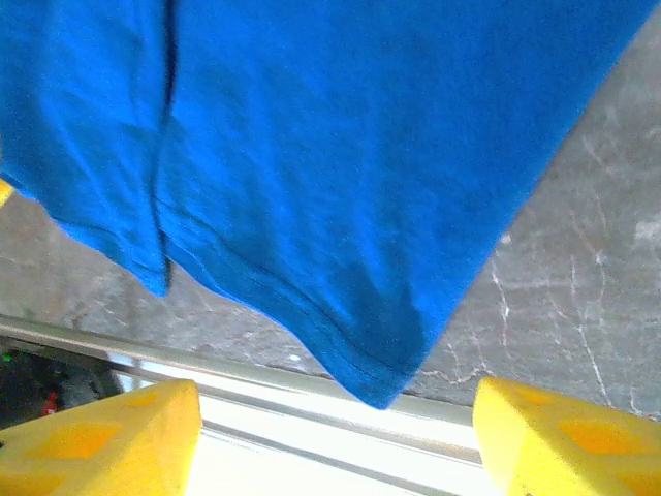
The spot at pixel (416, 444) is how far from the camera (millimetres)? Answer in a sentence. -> The distance from the camera to the spot at pixel (416, 444) is 172 mm.
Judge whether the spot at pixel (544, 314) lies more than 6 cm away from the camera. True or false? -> True
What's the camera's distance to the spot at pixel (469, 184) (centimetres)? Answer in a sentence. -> The spot at pixel (469, 184) lies at roughly 11.7 cm from the camera.
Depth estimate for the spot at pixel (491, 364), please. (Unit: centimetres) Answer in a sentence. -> The distance from the camera to the spot at pixel (491, 364) is 14.1 cm.
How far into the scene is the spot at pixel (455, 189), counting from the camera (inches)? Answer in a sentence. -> Seen from the camera, the spot at pixel (455, 189) lies at a depth of 4.7 in.
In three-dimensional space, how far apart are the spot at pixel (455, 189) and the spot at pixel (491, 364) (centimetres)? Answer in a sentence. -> The actual distance between the spot at pixel (455, 189) and the spot at pixel (491, 364) is close to 6.5 cm.
